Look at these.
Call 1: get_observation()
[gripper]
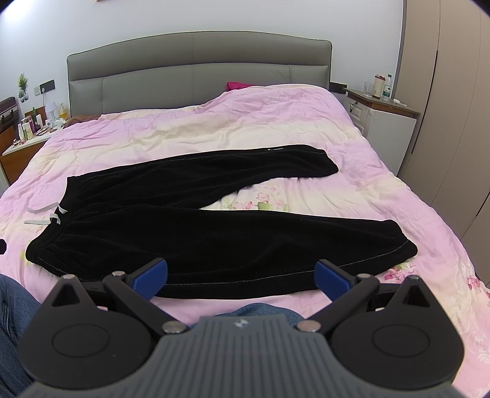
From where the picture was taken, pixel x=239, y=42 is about 1.26m away.
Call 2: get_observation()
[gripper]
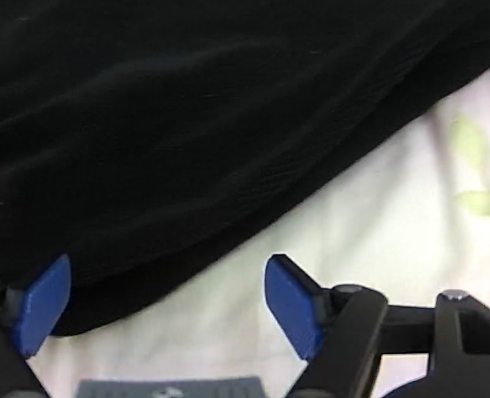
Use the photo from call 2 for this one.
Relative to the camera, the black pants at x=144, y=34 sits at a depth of 0.20m.
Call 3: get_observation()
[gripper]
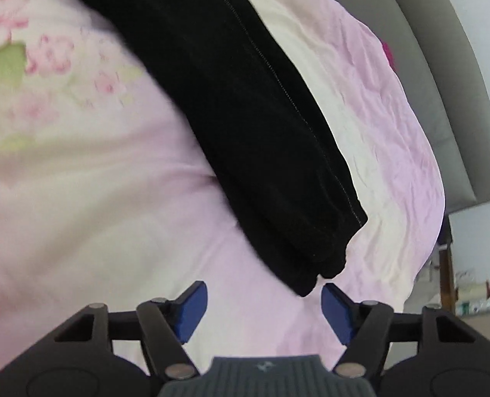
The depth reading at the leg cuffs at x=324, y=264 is 0.32m.
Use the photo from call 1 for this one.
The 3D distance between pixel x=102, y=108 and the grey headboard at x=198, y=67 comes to 0.71m.
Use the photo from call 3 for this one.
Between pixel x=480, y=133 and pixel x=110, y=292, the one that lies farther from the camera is pixel x=480, y=133.
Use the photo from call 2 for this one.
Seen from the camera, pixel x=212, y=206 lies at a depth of 0.17m.
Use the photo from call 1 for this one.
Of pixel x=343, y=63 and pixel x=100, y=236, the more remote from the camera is pixel x=343, y=63.
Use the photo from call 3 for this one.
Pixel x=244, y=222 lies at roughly 0.26m from the camera.
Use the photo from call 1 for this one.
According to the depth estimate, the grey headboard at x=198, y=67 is 1.29m from the camera.
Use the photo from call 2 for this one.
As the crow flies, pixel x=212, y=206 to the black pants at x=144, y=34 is 0.08m.
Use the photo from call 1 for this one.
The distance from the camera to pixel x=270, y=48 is 1.31m.
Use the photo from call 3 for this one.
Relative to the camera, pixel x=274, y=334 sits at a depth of 0.25m.
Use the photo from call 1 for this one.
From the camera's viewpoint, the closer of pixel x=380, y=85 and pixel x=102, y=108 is pixel x=102, y=108.
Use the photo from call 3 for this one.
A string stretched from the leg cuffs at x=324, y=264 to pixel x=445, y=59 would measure 1.05m.
